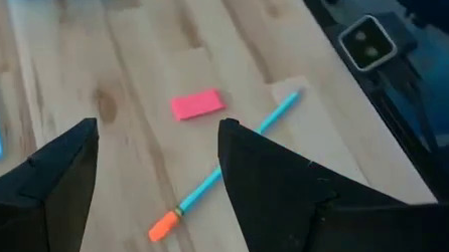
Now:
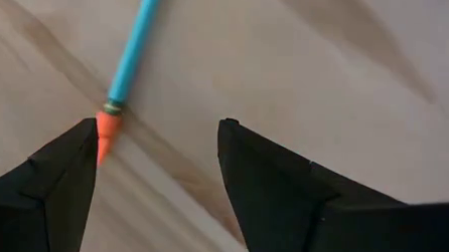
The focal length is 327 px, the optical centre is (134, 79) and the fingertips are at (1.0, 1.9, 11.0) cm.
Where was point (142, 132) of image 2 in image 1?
[185, 237]
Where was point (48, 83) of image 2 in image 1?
[147, 181]
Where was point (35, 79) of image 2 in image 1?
[141, 175]
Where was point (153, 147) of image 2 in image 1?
[187, 250]
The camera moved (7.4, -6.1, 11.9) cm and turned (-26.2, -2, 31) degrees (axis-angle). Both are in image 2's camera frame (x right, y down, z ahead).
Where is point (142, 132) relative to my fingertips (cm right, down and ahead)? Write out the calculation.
Match in image 1: (185, 237)
Lens distortion: small
With the camera's turn undone = (185, 237) rotated by (26.2, 2, -31) degrees = (223, 37)
Parallax in y = 37 - 132 = -95 px
Pixels from centre = 37 - 79 = -42 px
Depth = (focal length · move down - pixels from centre · move ahead) / parallax = (327 · (-6.1) - (-42) · 11.9) / (-95) = (-1994.7 - (-499.8)) / (-95) = -1494.9 / (-95) = 15.7 cm
Right of the camera = (x - centre x) · depth / focal length = (142 - 134) · 15.7 / 327 = 0.4 cm
Down from the camera = (y - centre y) · depth / focal length = (132 - 79) · 15.7 / 327 = 2.5 cm
Offset = (right, down, depth) - fingertips = (0.4, 2.5, 15.7) - (1.0, 1.9, 11.0) = (-0.6, 0.6, 4.7) cm
Between the fingers? no
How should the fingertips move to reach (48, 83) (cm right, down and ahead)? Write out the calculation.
Match in image 1: (147, 181)
Lens distortion: small
With the camera's turn undone = (147, 181) rotated by (26.2, 2, -31) degrees = (168, 11)
Parallax in x = 168 - 48 = 120 px
Pixels from centre = 168 - 134 = 34 px
Depth = (focal length · move right - pixels from centre · move ahead) / parallax = (327 · 7.4 - 34 · 11.9) / 120 = (2419.8 - 404.6) / 120 = 2015.2 / 120 = 16.8 cm
Right of the camera = (x - centre x) · depth / focal length = (48 - 134) · 16.8 / 327 = -4.4 cm
Down from the camera = (y - centre y) · depth / focal length = (83 - 79) · 16.8 / 327 = 0.2 cm
Offset = (right, down, depth) - fingertips = (-4.4, 0.2, 16.8) - (1.0, 1.9, 11.0) = (-5.4, -1.7, 5.8) cm
Between the fingers? no
